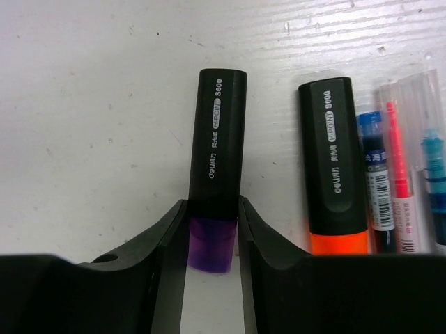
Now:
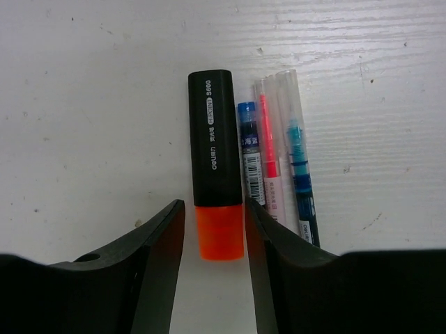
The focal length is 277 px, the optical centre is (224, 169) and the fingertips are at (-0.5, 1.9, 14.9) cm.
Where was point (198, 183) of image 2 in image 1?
[318, 209]
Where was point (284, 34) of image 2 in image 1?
[413, 27]
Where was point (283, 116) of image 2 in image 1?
[417, 125]
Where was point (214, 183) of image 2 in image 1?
[337, 208]
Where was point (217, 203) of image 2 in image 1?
[339, 230]
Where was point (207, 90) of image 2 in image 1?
[326, 102]
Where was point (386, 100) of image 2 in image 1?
out of view
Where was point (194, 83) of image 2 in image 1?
[310, 95]
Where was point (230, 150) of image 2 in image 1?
[353, 169]
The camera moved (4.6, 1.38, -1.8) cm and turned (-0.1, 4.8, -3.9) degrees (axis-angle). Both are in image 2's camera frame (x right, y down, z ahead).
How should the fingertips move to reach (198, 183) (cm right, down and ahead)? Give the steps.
Match in image 1: (318, 209)
Lens distortion: small
Corrected for the turn = (318, 209) rotated by (0.1, -4.8, 3.9) degrees = (290, 213)
Shift in x = 290 − 198 = 92 px
Pixels from centre = 290 − 224 = 66 px
Depth = (focal length × move right − pixels from centre × move ahead) ÷ shift = (277 × 4.6 − 66 × (-1.8)) ÷ 92 = (1274.2 − (-118.8)) ÷ 92 = 1393 ÷ 92 = 15.1 cm
Right of the camera = (x − centre x) × depth ÷ focal length = (198 − 224) × 15.1 ÷ 277 = -1.4 cm
Down from the camera = (y − centre y) × depth ÷ focal length = (183 − 169) × 15.1 ÷ 277 = 0.8 cm
Offset = (right, down, depth) − fingertips = (-1.4, 0.8, 15.1) − (-0.5, 1.9, 14.9) = (-0.9, -1.1, 0.2) cm
Between the fingers? maybe
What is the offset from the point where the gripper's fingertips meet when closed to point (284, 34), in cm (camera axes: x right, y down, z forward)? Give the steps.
Match in image 1: (413, 27)
Lens distortion: small
Corrected for the turn = (413, 27) rotated by (0.1, -4.8, 3.9) degrees = (389, 46)
Shift in x = 389 − 284 = 105 px
Pixels from centre = 389 − 224 = 165 px
Depth = (focal length × move right − pixels from centre × move ahead) ÷ shift = (277 × 4.6 − 165 × (-1.8)) ÷ 105 = (1274.2 − (-297)) ÷ 105 = 1571.2 ÷ 105 = 15.0 cm
Right of the camera = (x − centre x) × depth ÷ focal length = (284 − 224) × 15.0 ÷ 277 = 3.2 cm
Down from the camera = (y − centre y) × depth ÷ focal length = (34 − 169) × 15.0 ÷ 277 = -7.3 cm
Offset = (right, down, depth) − fingertips = (3.2, -7.3, 15.0) − (-0.5, 1.9, 14.9) = (3.7, -9.2, 0.1) cm
Between the fingers? no
